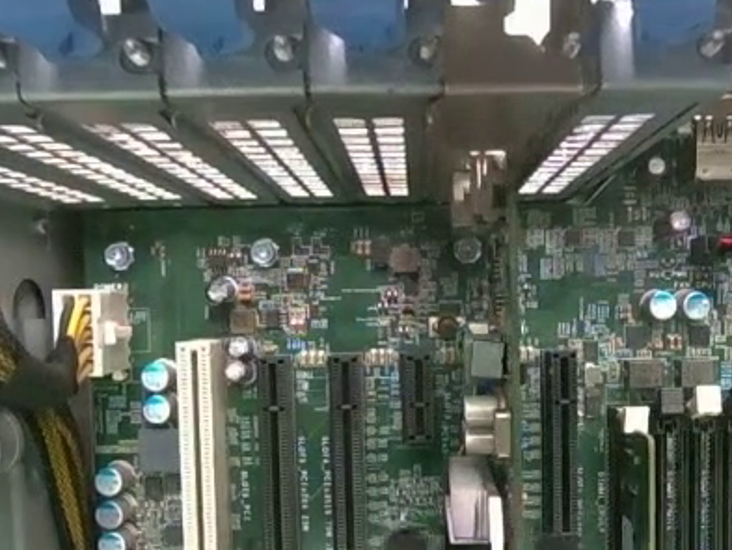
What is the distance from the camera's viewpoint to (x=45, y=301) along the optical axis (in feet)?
0.694

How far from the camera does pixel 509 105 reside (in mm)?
115

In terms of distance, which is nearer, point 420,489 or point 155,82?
point 155,82

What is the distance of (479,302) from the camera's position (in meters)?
0.212

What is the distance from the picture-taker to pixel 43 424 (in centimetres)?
19.5

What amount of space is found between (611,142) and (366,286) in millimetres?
93

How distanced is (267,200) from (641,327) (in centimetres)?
11.3

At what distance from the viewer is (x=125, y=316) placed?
21.6cm

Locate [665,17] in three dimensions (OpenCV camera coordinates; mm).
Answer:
(40, -34, 97)

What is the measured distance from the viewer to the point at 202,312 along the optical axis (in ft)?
0.713

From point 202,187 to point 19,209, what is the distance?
52mm

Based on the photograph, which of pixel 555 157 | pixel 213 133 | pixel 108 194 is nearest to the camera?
pixel 213 133

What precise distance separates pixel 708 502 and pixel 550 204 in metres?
0.100

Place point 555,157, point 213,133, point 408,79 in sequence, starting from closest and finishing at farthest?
1. point 408,79
2. point 213,133
3. point 555,157

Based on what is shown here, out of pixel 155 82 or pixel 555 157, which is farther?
pixel 555 157

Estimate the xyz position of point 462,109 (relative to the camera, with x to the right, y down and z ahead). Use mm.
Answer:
(15, -26, 117)

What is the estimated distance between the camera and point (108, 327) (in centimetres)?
20.0

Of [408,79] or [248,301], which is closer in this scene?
[408,79]

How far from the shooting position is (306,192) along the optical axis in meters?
0.198

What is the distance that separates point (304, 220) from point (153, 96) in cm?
10.7

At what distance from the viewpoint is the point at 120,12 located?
0.108 metres

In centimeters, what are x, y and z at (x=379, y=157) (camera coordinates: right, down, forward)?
(0.3, -2.4, 15.5)

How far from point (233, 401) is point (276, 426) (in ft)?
0.047
